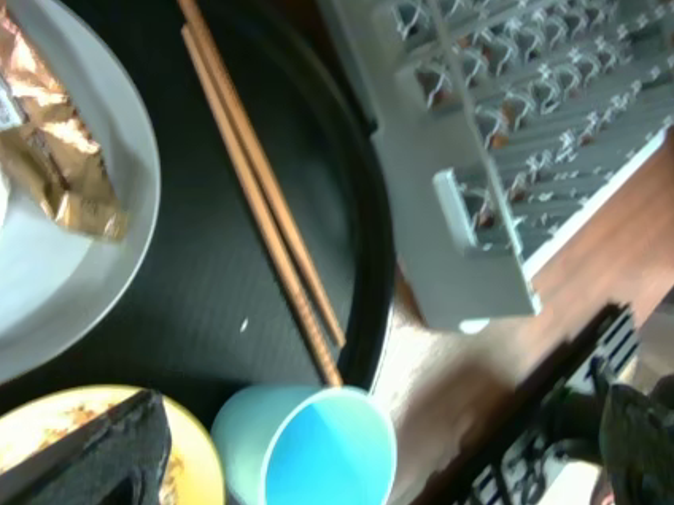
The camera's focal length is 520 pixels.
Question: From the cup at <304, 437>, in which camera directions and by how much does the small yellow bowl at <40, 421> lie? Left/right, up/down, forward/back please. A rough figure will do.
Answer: left: 10 centimeters, up: 4 centimeters and back: 8 centimeters

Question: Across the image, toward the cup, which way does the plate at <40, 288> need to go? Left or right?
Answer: right

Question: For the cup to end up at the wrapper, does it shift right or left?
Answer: left

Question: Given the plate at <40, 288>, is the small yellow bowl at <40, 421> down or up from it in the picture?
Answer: down

